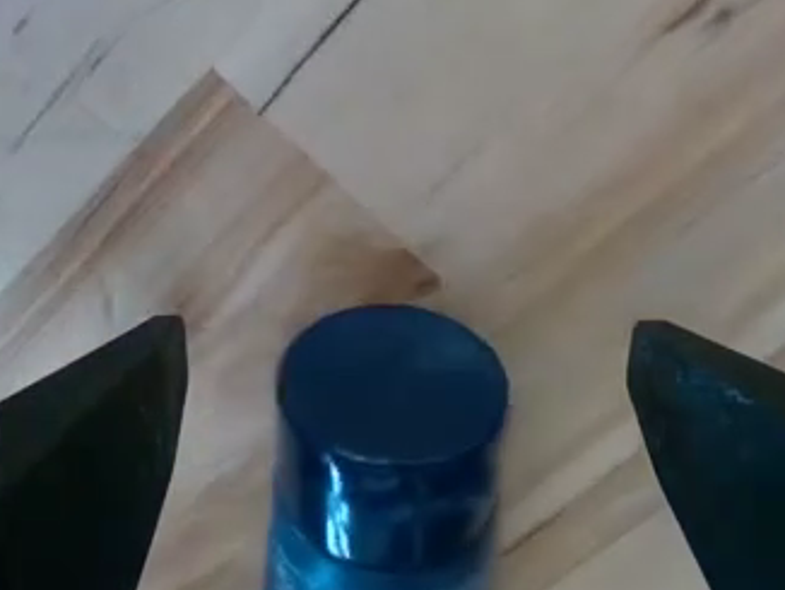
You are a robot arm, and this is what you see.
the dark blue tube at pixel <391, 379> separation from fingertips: 20 mm
